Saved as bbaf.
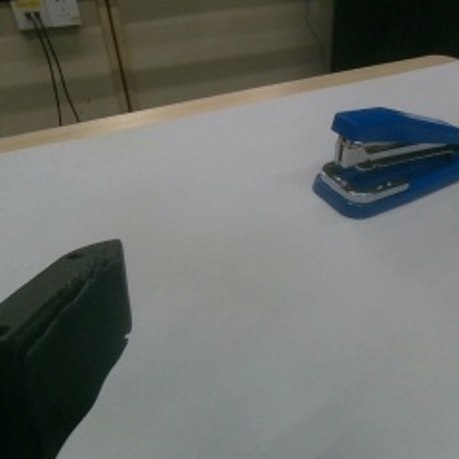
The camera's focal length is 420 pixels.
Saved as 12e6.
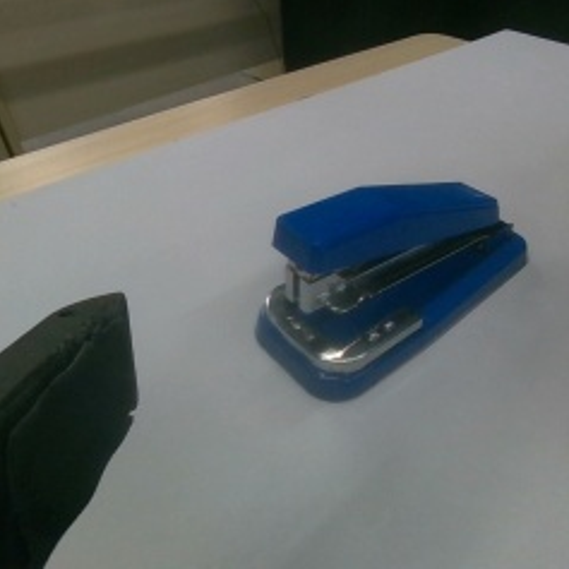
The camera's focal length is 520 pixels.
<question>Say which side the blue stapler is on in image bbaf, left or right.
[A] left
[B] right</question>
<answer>B</answer>
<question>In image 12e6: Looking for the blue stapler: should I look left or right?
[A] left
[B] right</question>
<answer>B</answer>
